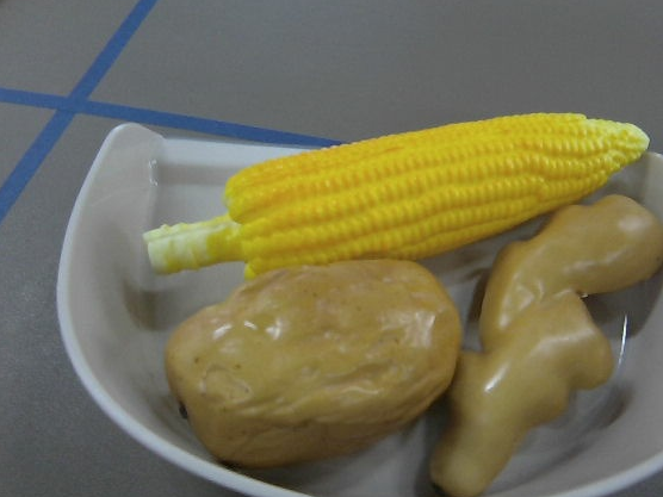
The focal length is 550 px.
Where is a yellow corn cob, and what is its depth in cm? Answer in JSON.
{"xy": [414, 196], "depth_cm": 18.9}
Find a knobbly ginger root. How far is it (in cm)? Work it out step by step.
Location: (546, 350)
Opposite edges: (479, 320), (607, 378)
Size in the image = √((607 − 479)² + (378 − 320)²) = 141 px
Actual size ≈ 4.6 cm
Distance = focal length × actual size / size in the image = 550 × 4.6 / 141 = 17.9 cm
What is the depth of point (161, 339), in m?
0.21
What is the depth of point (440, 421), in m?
0.19
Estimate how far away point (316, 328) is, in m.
0.15
